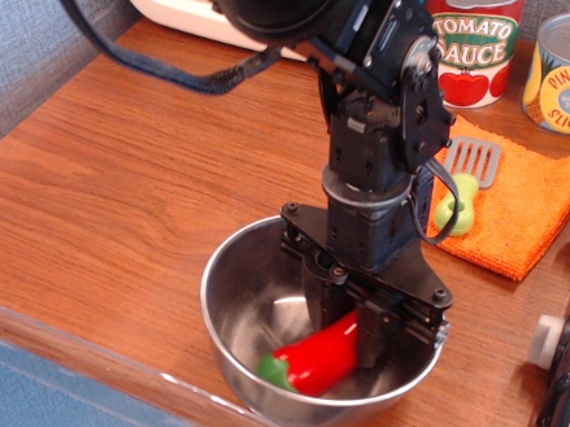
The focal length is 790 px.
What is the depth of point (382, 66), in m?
0.281
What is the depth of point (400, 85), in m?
0.298
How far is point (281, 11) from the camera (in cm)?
22.8
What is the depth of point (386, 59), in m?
0.280
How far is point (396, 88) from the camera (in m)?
0.298
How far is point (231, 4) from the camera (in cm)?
23.5
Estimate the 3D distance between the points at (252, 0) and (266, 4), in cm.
0.5
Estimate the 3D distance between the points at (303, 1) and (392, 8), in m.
0.055
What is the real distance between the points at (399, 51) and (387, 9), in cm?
2.0
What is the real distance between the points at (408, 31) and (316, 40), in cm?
4.8
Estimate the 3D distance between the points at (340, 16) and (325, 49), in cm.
2.8
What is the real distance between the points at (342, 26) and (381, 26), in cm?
1.8
